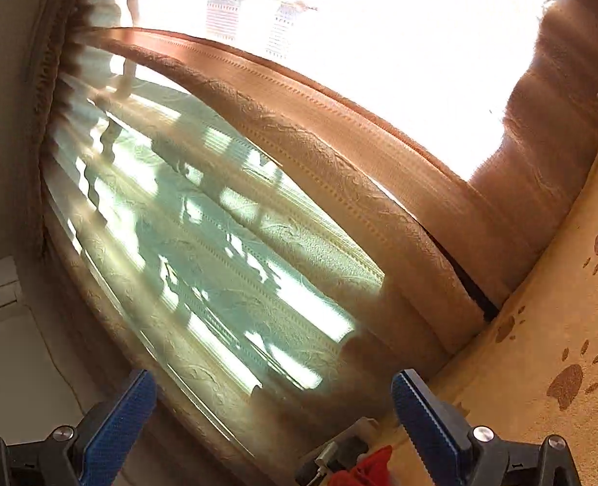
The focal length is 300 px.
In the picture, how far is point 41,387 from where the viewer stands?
32.02 inches

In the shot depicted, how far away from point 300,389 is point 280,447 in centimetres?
19.9

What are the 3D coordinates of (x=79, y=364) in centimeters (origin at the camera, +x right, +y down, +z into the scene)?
(-98.3, 51.5, 98.7)

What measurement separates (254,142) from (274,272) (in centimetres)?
25.4

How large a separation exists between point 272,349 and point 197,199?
1.175 ft

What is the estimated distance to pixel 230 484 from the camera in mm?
717

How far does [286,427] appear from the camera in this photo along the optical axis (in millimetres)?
652

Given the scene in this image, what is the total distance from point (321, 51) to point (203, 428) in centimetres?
95.9

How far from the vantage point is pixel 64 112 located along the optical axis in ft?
3.05

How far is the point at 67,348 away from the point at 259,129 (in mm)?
1336

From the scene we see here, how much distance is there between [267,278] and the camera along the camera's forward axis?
600mm

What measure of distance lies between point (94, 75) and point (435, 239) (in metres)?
1.16

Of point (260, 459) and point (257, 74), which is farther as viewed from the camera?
point (260, 459)

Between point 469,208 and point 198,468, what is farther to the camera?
point 198,468

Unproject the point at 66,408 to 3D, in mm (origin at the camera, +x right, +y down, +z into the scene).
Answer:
(-964, 657, 810)

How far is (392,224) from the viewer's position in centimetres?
38.2

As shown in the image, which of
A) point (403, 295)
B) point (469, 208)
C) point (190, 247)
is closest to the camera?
point (469, 208)

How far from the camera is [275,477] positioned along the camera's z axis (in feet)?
1.92

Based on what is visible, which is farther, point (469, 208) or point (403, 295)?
point (403, 295)

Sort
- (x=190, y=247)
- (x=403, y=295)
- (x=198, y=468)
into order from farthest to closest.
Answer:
(x=198, y=468) > (x=190, y=247) > (x=403, y=295)

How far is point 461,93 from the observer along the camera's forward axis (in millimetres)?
345

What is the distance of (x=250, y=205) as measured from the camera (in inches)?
19.67

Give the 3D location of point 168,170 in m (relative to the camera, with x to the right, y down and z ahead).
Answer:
(-0.305, -0.181, 0.651)
